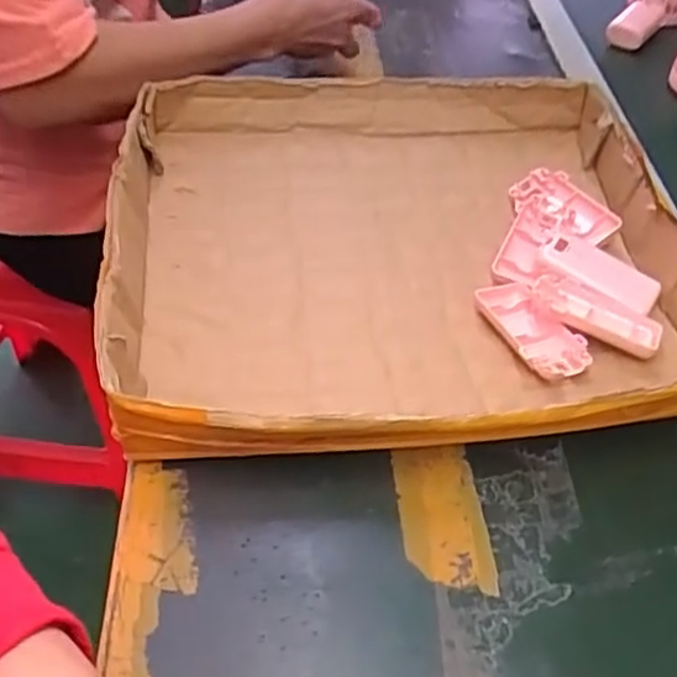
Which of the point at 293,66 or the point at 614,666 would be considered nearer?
the point at 614,666

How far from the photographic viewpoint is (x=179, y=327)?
525 millimetres

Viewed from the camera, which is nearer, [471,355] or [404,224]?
[471,355]

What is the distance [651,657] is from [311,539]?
19.5 cm

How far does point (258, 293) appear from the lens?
1.814 feet

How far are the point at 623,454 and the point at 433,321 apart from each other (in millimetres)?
161

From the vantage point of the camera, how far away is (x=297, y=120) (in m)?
0.678

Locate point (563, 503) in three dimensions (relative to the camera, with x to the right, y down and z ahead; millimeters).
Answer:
(138, 101, 443)

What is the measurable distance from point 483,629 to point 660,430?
0.192 metres

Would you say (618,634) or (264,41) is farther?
(264,41)

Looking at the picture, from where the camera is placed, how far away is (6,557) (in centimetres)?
31.1

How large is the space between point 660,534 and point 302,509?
0.215m

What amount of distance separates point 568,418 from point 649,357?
0.377 ft

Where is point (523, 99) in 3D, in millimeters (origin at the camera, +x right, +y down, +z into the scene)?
(166, -211, 684)

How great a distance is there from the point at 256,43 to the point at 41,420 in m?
0.929

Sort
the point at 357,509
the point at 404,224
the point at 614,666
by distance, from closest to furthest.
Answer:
the point at 614,666
the point at 357,509
the point at 404,224

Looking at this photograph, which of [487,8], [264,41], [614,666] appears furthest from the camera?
[487,8]

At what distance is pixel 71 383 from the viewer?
1.337 metres

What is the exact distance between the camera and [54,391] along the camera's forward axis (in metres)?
1.353

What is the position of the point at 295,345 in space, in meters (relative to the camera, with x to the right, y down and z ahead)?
(-0.029, 0.006, 0.526)

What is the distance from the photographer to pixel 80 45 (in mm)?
600

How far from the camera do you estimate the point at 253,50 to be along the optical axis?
69.4cm

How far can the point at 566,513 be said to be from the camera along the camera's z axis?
0.439 m
